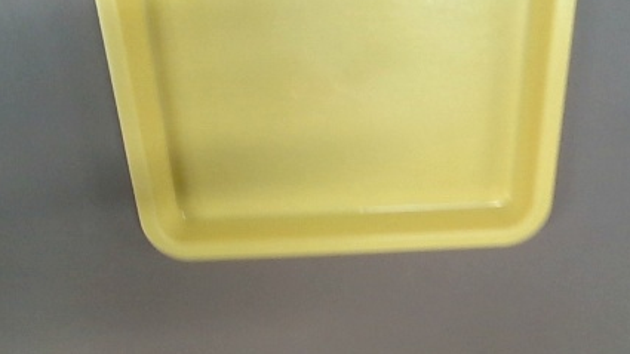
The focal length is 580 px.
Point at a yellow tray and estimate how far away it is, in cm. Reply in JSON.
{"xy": [340, 71], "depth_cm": 44.0}
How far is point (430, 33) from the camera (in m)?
0.429
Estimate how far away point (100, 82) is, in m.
0.443
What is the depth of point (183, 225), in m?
0.485
